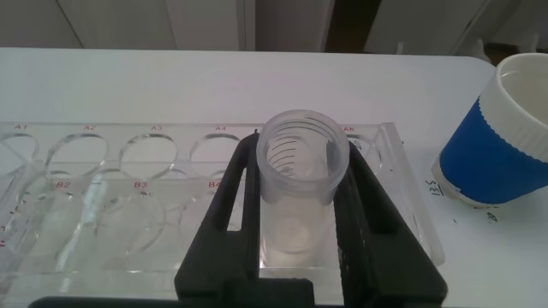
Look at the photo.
Input: Give me the range from the camera to the spot at pixel [138, 193]. Reply in plain English.
Output: The estimated depth of the spot at pixel [138, 193] from the camera is 0.137m.
Input: Less than 0.14m between the lens and the spot at pixel [534, 210]? Yes or no?
Output: no
Input: Let me know the depth of the spot at pixel [423, 210]. Reply in plain English.
Output: From the lens, the spot at pixel [423, 210] is about 0.129m away.
Input: How far does the camera sit from the spot at pixel [480, 55]? Reply in plain English.
Output: From where the picture was taken, the spot at pixel [480, 55] is about 1.369m away.
Input: Identify whichever of the spot at pixel [384, 50] and the spot at pixel [62, 210] lies farther from the camera. Reply in plain English.
Output: Depth comparison of the spot at pixel [384, 50] and the spot at pixel [62, 210]: the farther is the spot at pixel [384, 50].
Input: Say whether the spot at pixel [317, 47] is located less than 2m from the camera that shot this. Yes or no?
Output: yes
